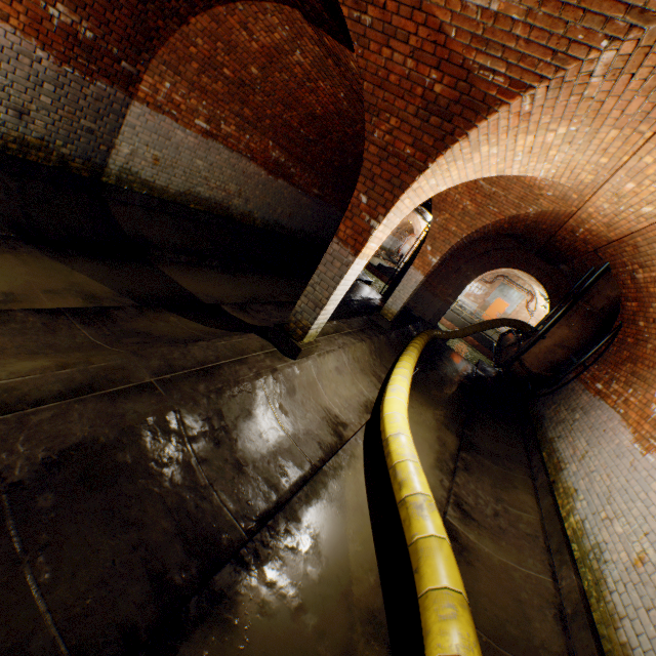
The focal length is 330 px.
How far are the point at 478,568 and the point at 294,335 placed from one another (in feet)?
12.6

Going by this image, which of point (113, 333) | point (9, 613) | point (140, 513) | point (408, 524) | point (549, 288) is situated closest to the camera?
point (9, 613)

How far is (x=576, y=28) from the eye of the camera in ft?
7.66

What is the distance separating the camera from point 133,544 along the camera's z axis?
230cm

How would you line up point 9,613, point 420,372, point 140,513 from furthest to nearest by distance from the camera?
point 420,372
point 140,513
point 9,613

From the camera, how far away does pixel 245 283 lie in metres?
7.89

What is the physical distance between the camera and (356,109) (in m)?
8.12

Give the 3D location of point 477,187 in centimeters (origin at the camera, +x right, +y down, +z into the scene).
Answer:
(330, -312, 726)

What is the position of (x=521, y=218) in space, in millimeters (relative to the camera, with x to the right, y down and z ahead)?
(4383, -2477, 7441)

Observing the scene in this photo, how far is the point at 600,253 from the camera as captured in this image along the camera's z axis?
286 inches

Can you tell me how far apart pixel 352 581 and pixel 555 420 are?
6852mm

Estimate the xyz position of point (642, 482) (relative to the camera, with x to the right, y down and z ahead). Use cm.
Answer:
(402, 197, 420)

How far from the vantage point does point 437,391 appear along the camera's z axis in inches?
355

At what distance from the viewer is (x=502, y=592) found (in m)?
3.77

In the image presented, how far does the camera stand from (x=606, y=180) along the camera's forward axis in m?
4.37

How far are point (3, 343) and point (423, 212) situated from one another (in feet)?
69.1

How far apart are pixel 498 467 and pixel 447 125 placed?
6163mm

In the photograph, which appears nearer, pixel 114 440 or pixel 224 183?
pixel 114 440

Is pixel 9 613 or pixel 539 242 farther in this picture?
pixel 539 242

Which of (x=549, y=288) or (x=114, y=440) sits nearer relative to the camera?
(x=114, y=440)

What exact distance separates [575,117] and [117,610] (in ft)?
17.8

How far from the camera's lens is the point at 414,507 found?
3.50 m

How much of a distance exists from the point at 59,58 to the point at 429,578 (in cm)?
800
